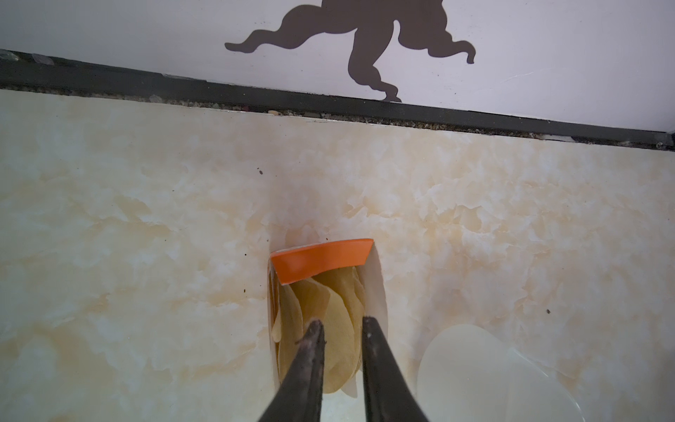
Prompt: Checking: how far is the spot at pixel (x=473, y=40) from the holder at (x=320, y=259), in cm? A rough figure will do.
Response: roughly 26 cm

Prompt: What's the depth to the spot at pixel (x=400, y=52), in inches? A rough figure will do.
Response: roughly 10 in

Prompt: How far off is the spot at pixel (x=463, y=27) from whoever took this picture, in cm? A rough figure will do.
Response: roughly 22 cm

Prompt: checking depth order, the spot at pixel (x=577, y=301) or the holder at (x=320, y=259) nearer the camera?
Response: the holder at (x=320, y=259)

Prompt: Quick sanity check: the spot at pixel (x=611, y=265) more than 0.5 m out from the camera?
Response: no

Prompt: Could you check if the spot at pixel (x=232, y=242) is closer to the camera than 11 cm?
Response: no

